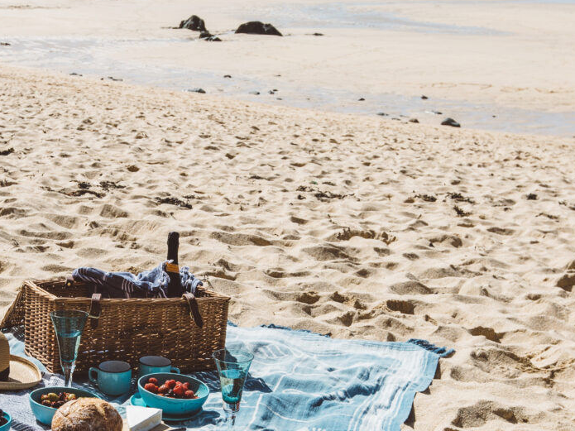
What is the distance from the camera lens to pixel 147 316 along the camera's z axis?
4332mm

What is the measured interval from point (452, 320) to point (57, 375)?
2525 mm

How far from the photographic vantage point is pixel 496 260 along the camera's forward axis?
6.87 meters

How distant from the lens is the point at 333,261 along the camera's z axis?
645cm

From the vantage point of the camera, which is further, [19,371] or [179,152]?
[179,152]

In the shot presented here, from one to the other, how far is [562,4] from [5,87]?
2925 centimetres

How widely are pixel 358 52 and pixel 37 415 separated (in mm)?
19121

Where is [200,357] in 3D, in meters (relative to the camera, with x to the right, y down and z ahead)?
(-0.43, 0.71, 4.53)

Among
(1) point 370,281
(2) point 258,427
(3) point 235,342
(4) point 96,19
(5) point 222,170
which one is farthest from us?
(4) point 96,19

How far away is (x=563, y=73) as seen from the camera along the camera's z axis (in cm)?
2053

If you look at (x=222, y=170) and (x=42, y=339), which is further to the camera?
(x=222, y=170)

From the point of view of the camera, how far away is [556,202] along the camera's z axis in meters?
8.84

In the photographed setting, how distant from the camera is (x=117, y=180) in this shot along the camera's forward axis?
813 cm

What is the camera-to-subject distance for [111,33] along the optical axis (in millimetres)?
23613

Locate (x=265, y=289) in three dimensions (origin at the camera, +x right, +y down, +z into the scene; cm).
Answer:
(-15, 47, 585)

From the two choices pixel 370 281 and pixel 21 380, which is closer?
pixel 21 380

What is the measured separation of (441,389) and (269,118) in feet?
27.3

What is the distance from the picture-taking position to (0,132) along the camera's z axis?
9654 millimetres

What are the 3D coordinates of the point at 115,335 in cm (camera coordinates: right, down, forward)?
(-82, 57, 428)

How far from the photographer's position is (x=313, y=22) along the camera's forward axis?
93.0 ft

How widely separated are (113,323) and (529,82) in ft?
53.3

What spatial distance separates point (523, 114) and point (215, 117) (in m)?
6.19

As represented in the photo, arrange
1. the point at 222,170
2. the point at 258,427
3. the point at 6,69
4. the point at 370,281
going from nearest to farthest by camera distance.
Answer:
the point at 258,427, the point at 370,281, the point at 222,170, the point at 6,69
